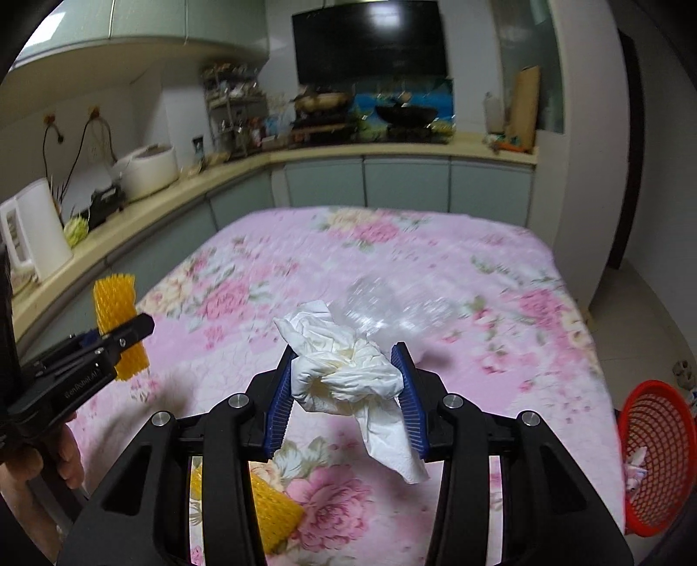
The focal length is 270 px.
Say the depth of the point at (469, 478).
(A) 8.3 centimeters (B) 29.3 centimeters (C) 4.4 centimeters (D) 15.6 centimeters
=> C
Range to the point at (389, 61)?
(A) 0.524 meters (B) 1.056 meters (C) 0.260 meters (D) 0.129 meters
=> B
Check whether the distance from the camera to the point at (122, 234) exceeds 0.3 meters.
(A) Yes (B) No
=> A
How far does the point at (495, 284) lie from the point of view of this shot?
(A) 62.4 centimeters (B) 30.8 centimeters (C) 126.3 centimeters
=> B
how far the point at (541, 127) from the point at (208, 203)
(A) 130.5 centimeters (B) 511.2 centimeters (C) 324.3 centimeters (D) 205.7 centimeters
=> A
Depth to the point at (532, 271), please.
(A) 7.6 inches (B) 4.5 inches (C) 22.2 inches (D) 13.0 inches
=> D
